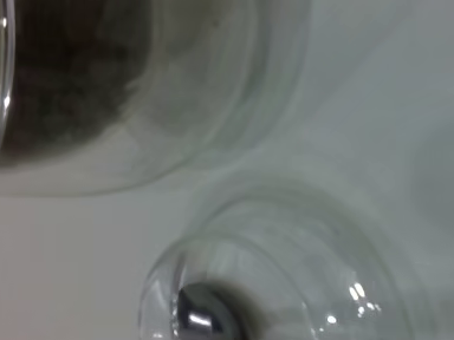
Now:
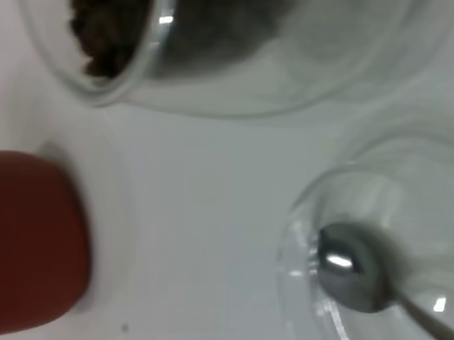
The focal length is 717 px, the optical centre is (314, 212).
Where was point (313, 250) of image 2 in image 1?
[174, 312]
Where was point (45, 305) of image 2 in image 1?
out of view
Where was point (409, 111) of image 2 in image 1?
[253, 178]
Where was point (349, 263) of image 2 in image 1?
[209, 322]
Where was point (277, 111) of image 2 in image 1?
[130, 180]
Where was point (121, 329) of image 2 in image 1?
out of view
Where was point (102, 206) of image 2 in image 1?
out of view
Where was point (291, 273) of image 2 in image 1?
[153, 335]
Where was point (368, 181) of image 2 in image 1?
[221, 243]
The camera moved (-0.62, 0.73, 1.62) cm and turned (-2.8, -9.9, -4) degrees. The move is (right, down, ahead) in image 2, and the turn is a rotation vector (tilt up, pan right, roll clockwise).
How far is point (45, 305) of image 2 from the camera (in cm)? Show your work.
Same point in image 1: out of view, so can't triangulate
Depth by eye ≈ 35.7 cm
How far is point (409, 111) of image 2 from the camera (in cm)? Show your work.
Same point in image 1: (253, 178)
Lens distortion: small
Corrected for the turn = (253, 178) rotated by (2.8, 9.9, 4) degrees = (381, 143)
Parallax in y = 143 − 111 = 32 px
Pixels from centre = 143 − 212 = -69 px
Depth = (focal length × move down − pixels from centre × move ahead) ÷ parallax = (717 × 0.73 − (-69) × 1.62) ÷ 32 = (523.41 − (-111.78)) ÷ 32 = 635.19 ÷ 32 = 19.8 cm
